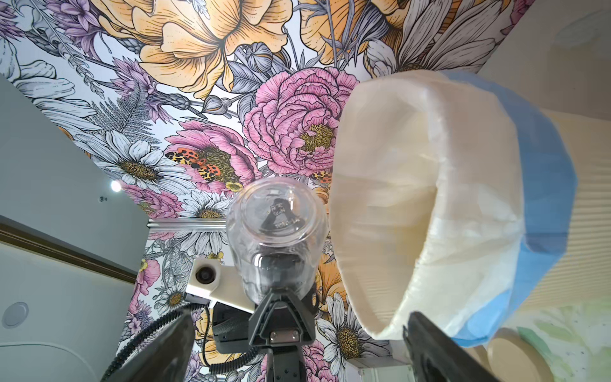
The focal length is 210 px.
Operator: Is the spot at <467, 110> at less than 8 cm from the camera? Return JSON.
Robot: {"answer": false}
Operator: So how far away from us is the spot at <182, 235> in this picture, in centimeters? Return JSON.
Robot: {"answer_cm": 90.4}
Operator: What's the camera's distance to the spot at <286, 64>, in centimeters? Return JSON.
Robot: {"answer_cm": 41.5}
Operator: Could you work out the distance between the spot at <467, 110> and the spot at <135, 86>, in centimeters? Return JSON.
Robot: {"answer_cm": 56.1}
